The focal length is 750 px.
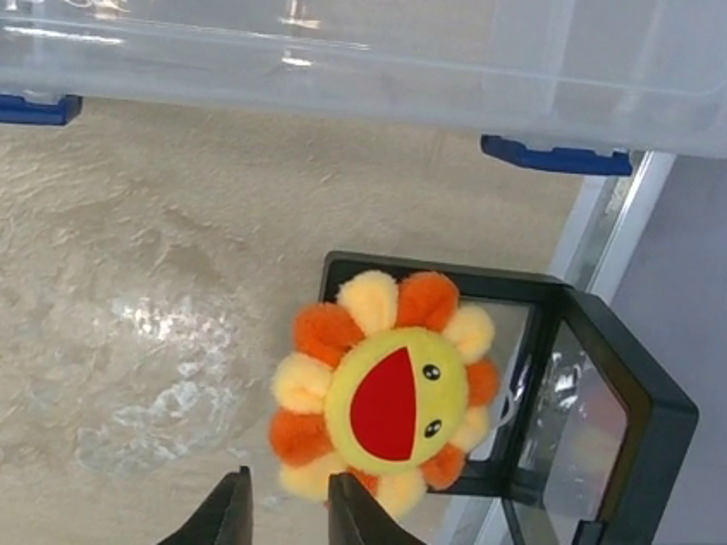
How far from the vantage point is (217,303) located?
0.201 m

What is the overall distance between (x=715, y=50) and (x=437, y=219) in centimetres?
7.6

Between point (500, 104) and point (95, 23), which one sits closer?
point (95, 23)

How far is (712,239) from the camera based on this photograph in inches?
8.20

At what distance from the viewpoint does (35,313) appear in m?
0.191

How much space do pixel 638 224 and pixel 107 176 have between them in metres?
0.145

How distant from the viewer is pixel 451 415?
0.626 feet

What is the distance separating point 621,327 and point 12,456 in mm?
168

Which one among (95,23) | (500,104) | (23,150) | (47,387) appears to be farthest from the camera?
(47,387)

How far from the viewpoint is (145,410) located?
207 mm

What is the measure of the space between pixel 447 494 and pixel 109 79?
16.4 cm

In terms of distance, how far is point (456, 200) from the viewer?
0.205 m

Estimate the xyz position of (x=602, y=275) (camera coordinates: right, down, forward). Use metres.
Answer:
(0.068, 0.001, 0.219)

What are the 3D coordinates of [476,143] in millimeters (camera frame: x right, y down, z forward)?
(29, -34, 201)

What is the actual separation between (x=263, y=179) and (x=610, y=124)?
0.275 ft

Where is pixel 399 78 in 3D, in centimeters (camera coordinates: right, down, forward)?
(0.7, -3.8, 14.8)

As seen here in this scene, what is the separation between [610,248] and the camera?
0.712 ft

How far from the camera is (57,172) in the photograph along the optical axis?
181 mm

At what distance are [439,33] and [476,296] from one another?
0.231 ft

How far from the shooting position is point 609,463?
168 millimetres

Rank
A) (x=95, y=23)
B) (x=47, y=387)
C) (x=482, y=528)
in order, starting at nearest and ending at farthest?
(x=95, y=23) → (x=47, y=387) → (x=482, y=528)

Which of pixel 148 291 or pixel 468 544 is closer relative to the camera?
pixel 148 291

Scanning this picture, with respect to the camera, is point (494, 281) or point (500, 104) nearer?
point (500, 104)
